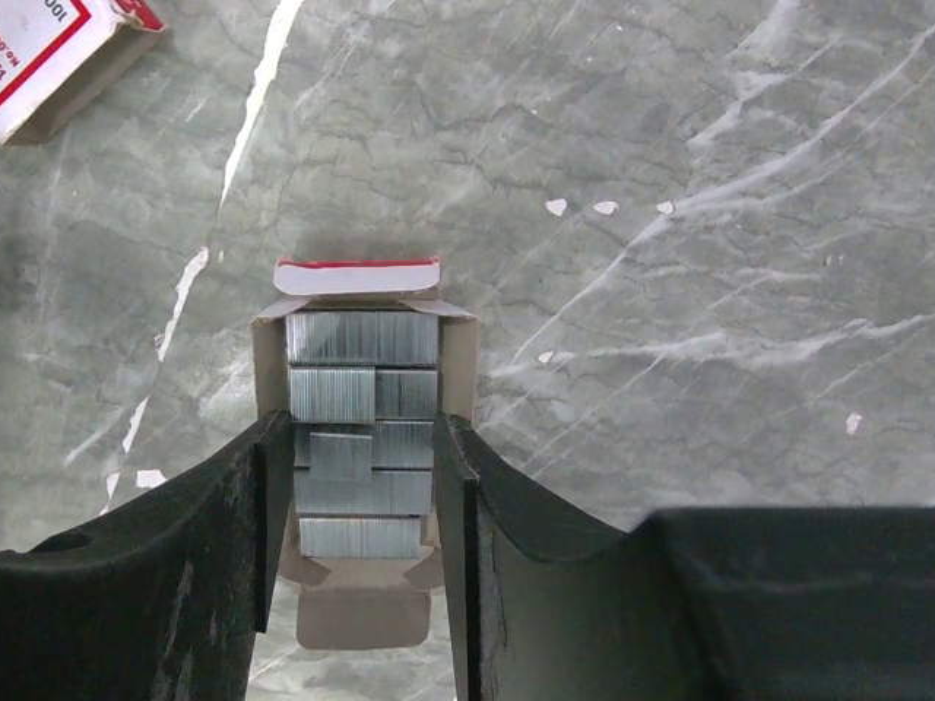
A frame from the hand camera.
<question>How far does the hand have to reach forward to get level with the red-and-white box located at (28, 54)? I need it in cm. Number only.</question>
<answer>3.7</answer>
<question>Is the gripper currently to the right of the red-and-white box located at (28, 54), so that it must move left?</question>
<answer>Yes</answer>
